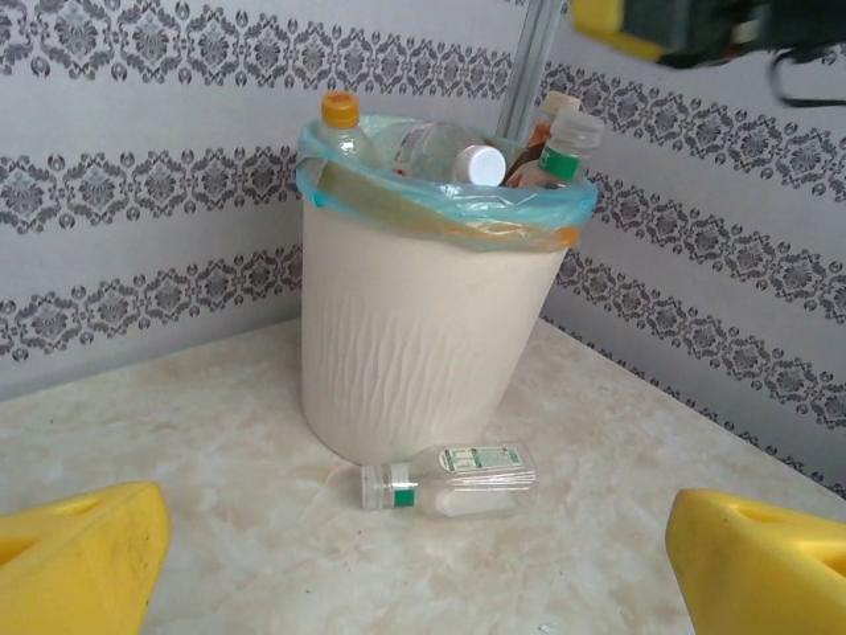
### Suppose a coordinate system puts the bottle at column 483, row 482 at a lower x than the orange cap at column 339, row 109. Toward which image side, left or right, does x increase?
left

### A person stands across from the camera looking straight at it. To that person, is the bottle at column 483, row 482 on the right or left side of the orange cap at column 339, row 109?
left

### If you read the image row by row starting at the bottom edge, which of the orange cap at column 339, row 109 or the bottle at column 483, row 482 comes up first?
the bottle

